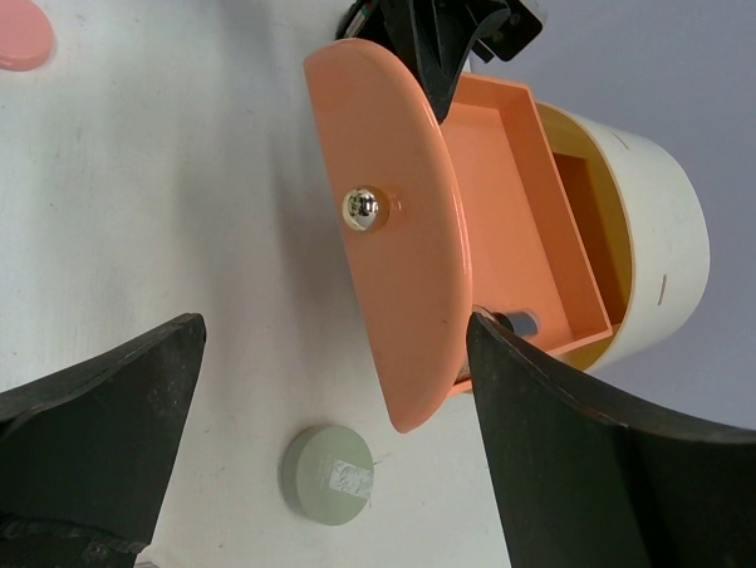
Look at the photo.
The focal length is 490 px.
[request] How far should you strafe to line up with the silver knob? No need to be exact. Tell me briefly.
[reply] 10 mm right, roughly.
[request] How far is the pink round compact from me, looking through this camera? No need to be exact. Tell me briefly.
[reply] 342 mm or so.
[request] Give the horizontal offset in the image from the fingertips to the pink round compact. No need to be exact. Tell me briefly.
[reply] Best guess: 242 mm left.
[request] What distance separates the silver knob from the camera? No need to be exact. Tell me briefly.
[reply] 237 mm.
